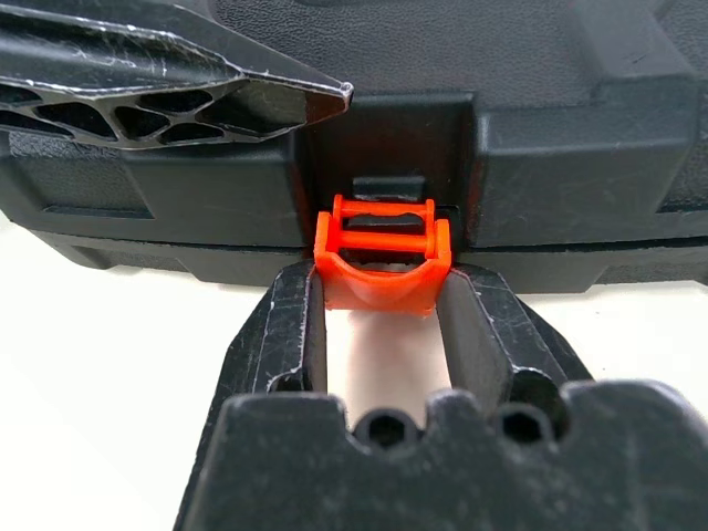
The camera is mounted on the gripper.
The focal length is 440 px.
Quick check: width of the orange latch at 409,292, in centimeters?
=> 2.9 centimeters, roughly.
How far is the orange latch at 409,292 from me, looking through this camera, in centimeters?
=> 9.9 centimeters from the camera.
